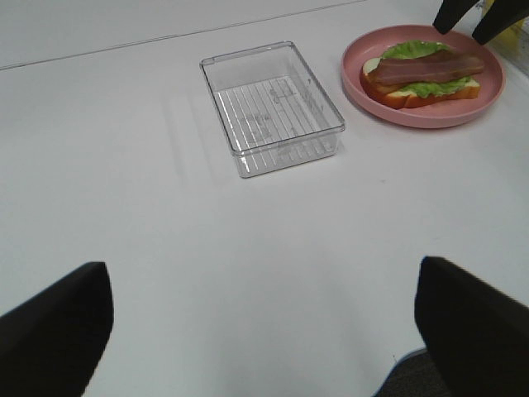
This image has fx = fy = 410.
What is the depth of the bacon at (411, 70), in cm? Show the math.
Actual size ≈ 15.0 cm
Opposite edges: (372, 77), (481, 59)
Apparent size = sqrt((481 - 372)^2 + (77 - 59)^2) = 110 px
Distance = focal length * actual size / apparent size = 410 * 15.0 / 110 = 55.9 cm
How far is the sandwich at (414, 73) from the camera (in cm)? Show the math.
Actual size ≈ 15.9 cm
Opposite edges: (360, 82), (482, 62)
Apparent size = sqrt((482 - 360)^2 + (82 - 62)^2) = 124 px
Distance = focal length * actual size / apparent size = 410 * 15.9 / 124 = 52.6 cm
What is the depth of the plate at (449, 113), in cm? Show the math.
Actual size ≈ 20.5 cm
Opposite edges: (341, 76), (504, 76)
Apparent size = 504 - 341 = 163 px
Distance = focal length * actual size / apparent size = 410 * 20.5 / 163 = 51.6 cm
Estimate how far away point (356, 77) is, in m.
0.578
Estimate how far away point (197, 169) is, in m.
0.486
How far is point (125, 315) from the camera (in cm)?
37.3
